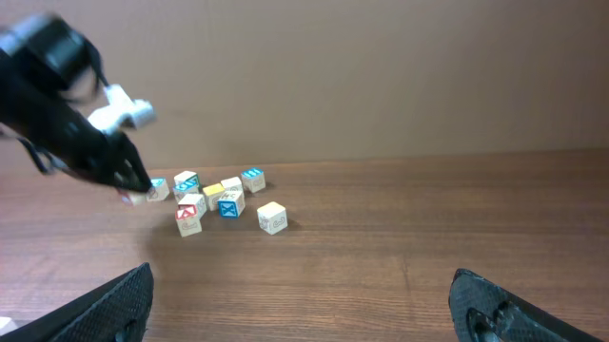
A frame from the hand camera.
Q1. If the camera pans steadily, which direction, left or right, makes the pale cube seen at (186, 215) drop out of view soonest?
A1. right

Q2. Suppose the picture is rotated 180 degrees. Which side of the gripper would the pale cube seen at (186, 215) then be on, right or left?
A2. right

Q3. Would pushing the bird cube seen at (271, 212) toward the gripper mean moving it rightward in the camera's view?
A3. yes

